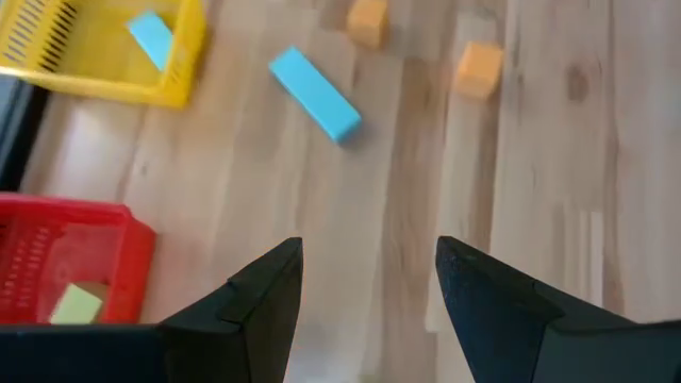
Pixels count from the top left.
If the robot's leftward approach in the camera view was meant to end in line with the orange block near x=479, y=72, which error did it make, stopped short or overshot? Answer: Overshot.
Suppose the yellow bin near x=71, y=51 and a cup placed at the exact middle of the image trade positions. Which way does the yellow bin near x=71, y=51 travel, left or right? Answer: Right.
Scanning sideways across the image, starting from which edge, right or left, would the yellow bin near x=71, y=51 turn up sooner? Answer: Left.
